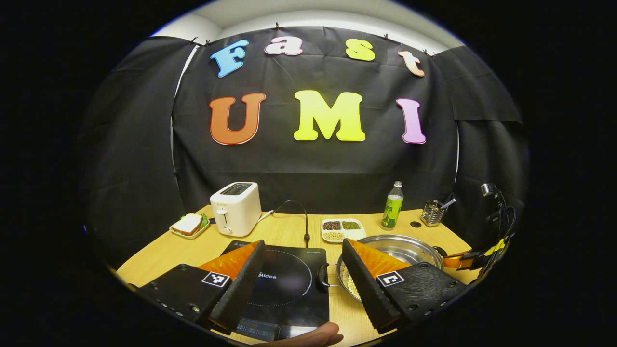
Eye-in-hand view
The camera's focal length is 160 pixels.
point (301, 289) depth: 22.5 centimetres.
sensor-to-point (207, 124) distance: 64.2 centimetres.
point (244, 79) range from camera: 61.8 centimetres.
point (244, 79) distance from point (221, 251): 88.7 centimetres.
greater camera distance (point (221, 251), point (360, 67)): Point (360, 67).
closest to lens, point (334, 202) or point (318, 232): Point (318, 232).
